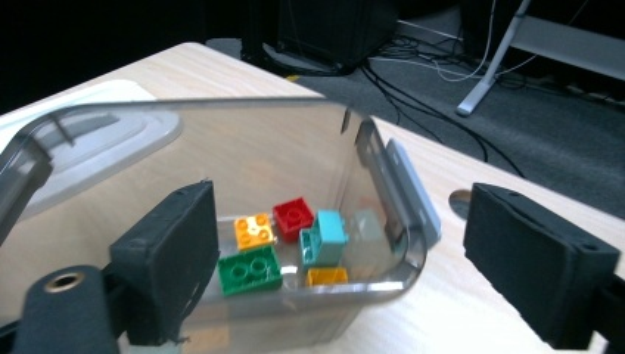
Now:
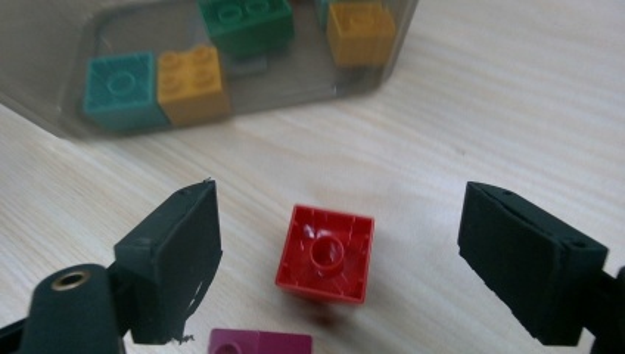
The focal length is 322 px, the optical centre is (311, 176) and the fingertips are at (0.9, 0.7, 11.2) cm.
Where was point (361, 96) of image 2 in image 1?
[326, 343]
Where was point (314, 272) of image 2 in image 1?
out of view
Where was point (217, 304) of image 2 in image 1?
out of view
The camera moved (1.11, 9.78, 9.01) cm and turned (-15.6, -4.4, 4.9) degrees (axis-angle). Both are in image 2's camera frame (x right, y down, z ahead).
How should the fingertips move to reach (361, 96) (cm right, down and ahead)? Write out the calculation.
Match in image 1: (326, 343)
Lens distortion: small
Without the rotation = (326, 343) rotated by (15.6, 4.4, -4.9) degrees = (358, 242)
Shift in y = 242 - 96 = 146 px
Pixels from centre = 242 - 176 = 66 px
Depth = (focal length * move down - pixels from centre * move ahead) / shift = (322 * 9.78 - 66 * 9.01) / 146 = (3149.16 - 594.66) / 146 = 2554.5 / 146 = 17.5 cm
Right of the camera = (x - centre x) * depth / focal length = (361 - 311) * 17.5 / 322 = 2.7 cm
Down from the camera = (y - centre y) * depth / focal length = (96 - 176) * 17.5 / 322 = -4.3 cm
Offset = (right, down, depth) - fingertips = (2.7, -4.3, 17.5) - (0.9, 0.7, 11.2) = (1.8, -5.0, 6.3) cm
Between the fingers? no
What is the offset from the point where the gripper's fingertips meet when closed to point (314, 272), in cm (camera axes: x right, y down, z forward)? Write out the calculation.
Match in image 1: out of view, so can't triangulate
Depth ~ 12.2 cm
Right of the camera = (x - centre x) * depth / focal length = (314 - 311) * 12.2 / 322 = 0.1 cm
Down from the camera = (y - centre y) * depth / focal length = (272 - 176) * 12.2 / 322 = 3.6 cm
Offset = (right, down, depth) - fingertips = (0.1, 3.6, 12.2) - (0.9, 0.7, 11.2) = (-0.8, 2.9, 1.0) cm
Between the fingers? no
